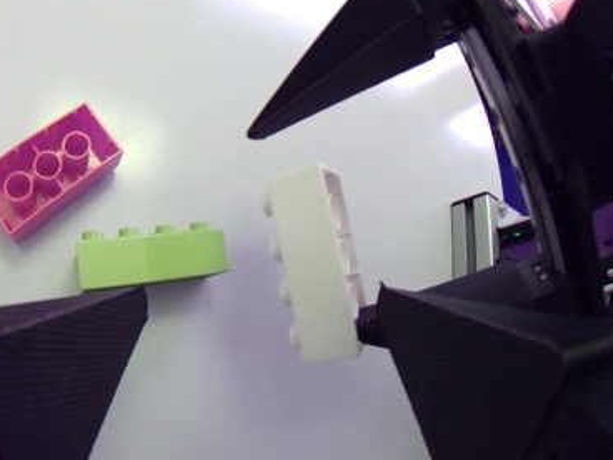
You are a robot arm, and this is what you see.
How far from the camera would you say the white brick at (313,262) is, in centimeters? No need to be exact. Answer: ~12 centimeters
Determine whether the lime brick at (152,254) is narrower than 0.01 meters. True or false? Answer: false
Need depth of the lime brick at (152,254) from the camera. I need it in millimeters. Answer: ~146 millimeters
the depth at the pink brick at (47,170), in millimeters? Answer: ~149 millimeters
